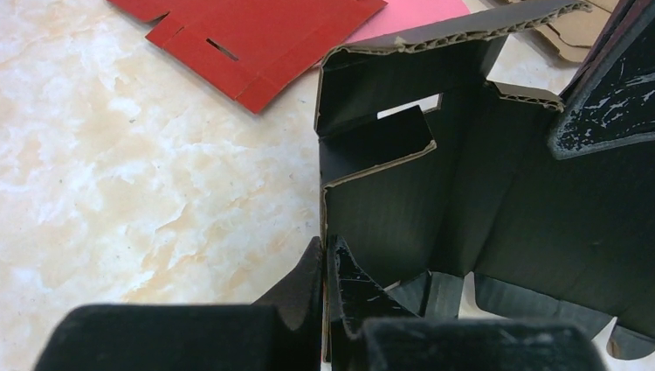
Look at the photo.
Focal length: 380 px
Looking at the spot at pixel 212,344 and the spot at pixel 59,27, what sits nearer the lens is the spot at pixel 212,344.
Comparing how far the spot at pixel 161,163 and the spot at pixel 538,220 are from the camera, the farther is the spot at pixel 161,163.
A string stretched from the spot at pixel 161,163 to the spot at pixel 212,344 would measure 10.4 in.
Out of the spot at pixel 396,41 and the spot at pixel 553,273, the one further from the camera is the spot at pixel 553,273.
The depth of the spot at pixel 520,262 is 8.0 in.
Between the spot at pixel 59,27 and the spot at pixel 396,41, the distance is 13.4 in.
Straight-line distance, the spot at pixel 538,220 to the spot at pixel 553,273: 1.6 in.
